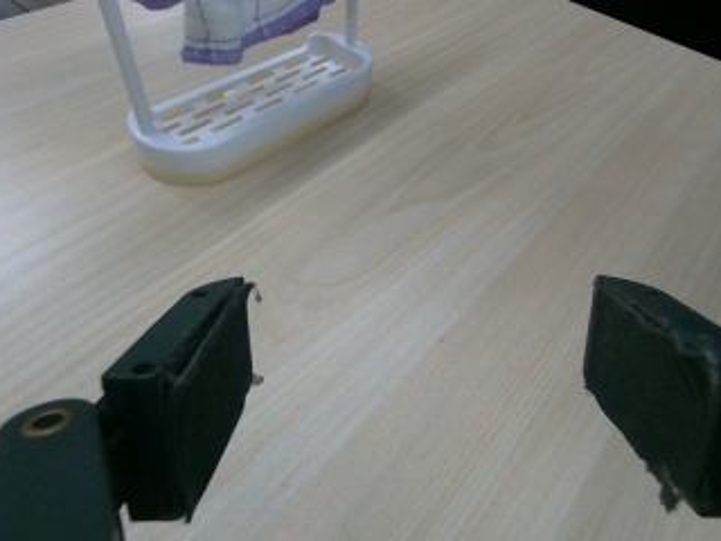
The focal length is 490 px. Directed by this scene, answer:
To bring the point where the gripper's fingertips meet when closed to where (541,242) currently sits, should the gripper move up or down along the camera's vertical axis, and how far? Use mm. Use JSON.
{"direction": "up", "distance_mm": 23}

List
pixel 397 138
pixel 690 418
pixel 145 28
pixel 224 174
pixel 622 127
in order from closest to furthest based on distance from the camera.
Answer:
pixel 690 418 < pixel 224 174 < pixel 397 138 < pixel 622 127 < pixel 145 28

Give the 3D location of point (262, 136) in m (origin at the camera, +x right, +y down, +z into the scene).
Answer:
(-0.056, -0.077, 0.282)

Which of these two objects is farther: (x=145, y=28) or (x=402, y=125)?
(x=145, y=28)

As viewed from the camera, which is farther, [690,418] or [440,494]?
[440,494]

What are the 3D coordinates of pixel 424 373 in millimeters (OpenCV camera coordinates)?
(28, 45, 213)

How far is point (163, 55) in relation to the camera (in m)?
0.363

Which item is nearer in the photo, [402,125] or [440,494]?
[440,494]

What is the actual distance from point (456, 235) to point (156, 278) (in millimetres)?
154

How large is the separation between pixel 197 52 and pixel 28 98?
172mm

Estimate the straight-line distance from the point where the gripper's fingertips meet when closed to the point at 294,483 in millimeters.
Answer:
106

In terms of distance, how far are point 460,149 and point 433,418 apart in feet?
0.600

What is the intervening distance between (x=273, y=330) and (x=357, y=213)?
0.280ft

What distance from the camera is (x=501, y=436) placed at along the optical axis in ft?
0.646

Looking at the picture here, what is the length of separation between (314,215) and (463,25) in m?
0.271

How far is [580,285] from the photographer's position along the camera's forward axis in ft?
0.817

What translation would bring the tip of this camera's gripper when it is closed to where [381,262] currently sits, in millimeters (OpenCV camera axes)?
(-3, -12, 137)

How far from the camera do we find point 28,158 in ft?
0.927

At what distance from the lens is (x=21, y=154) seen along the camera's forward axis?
0.934 ft

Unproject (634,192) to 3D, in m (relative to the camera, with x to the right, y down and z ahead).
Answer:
(0.172, -0.049, 0.298)

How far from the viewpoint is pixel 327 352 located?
21.6cm

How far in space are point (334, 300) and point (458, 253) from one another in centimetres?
7.2

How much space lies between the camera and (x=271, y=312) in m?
0.228

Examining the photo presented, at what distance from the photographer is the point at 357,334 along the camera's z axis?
0.223m

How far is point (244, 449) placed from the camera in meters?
0.188

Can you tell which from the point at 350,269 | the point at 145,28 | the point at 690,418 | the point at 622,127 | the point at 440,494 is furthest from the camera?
the point at 145,28

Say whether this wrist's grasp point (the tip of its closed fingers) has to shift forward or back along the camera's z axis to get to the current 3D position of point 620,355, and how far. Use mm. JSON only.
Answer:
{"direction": "back", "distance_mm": 30}
